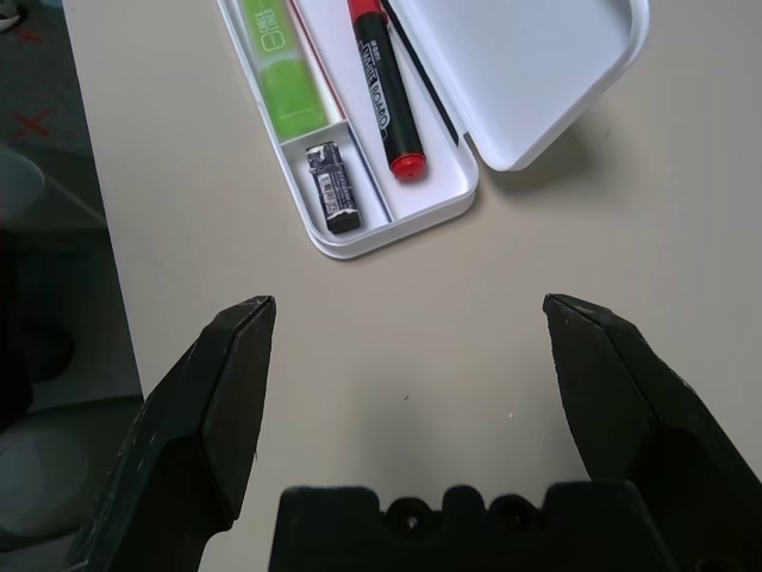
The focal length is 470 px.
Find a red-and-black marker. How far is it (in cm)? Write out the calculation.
Position in the image: (400, 136)
Endpoints: (370, 93), (402, 84)
Size in pixels = √((402 − 370)² + (93 − 84)²) = 33 px
Actual size ≈ 1.7 cm
Distance = focal length × actual size / size in pixels = 470 × 1.7 / 33 = 24.2 cm
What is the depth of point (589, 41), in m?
0.170
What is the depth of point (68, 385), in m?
0.969
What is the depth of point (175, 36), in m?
0.274
